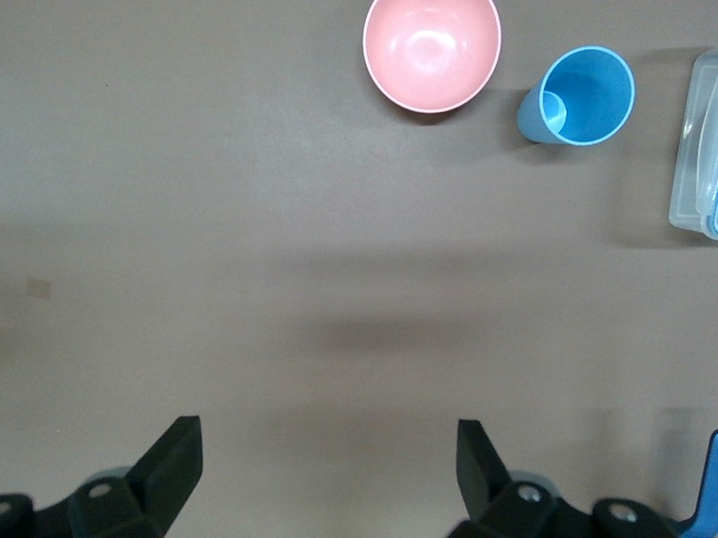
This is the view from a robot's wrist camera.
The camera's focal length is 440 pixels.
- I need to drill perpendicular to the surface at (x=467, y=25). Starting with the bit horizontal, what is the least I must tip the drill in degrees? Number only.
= 45
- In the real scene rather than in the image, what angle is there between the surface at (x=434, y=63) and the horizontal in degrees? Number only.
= 5
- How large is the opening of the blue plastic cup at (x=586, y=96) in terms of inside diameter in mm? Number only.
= 74
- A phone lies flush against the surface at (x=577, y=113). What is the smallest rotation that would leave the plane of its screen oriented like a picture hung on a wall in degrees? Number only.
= 7
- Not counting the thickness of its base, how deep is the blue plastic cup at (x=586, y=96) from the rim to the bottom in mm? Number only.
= 102
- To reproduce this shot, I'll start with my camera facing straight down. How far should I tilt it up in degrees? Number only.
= 11
